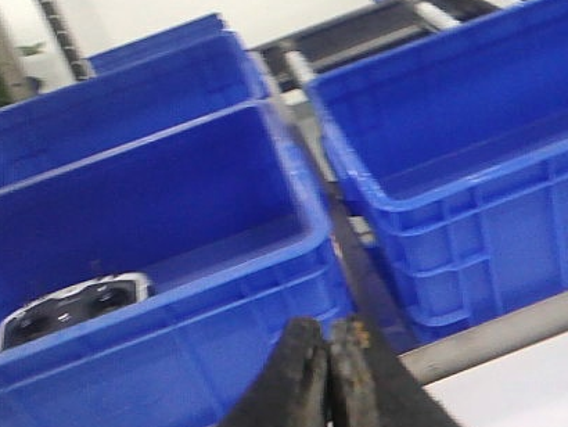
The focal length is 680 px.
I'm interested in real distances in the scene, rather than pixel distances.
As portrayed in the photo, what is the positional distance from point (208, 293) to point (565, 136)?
530 millimetres

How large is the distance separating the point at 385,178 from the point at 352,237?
0.118 m

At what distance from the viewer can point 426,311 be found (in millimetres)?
597

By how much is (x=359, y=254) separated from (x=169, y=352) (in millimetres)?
267

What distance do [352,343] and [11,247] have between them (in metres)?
0.800

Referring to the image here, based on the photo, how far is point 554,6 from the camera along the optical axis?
799 millimetres

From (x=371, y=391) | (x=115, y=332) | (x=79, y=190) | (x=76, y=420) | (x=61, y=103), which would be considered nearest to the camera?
(x=371, y=391)

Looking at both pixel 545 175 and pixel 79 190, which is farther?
pixel 79 190

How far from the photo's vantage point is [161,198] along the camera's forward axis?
0.834 metres

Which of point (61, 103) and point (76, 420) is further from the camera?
point (61, 103)

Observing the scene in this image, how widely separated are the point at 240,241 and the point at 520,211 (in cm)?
39.1

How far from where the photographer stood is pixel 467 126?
0.849 metres

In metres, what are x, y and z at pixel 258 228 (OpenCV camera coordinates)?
(-0.032, 0.018, 0.863)

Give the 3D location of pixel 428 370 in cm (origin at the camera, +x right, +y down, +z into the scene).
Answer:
(13.1, 14.2, 60.9)

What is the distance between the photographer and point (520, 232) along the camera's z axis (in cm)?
56.6

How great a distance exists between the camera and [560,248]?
58.1 centimetres

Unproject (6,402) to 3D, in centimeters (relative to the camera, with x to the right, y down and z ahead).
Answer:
(-21.5, 14.7, 54.9)

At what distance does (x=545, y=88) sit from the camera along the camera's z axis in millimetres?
843

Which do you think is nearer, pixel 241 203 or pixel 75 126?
pixel 241 203

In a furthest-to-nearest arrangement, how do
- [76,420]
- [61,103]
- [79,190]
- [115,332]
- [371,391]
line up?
[61,103] > [79,190] > [76,420] > [115,332] > [371,391]

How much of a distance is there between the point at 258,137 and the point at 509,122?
1.058 ft

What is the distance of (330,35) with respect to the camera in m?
1.462

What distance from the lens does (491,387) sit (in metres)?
0.578
